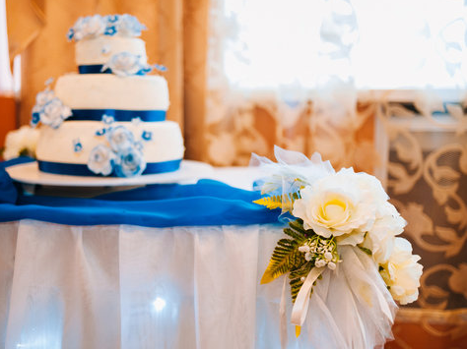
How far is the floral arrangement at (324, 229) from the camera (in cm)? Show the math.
Edges: (297, 152), (297, 337)
Real size ≈ 29.6 cm
Size in pixels = 337 - 152 = 185 px
Focal length ≈ 430 px
Distance = focal length * real size / size in pixels = 430 * 29.6 / 185 = 68.8 cm
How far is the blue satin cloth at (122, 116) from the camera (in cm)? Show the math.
Edges: (72, 114), (166, 116)
Real size ≈ 22.7 cm
Size in pixels = sqrt((166 - 72)^2 + (116 - 114)^2) = 94 px
Distance = focal length * real size / size in pixels = 430 * 22.7 / 94 = 103.8 cm
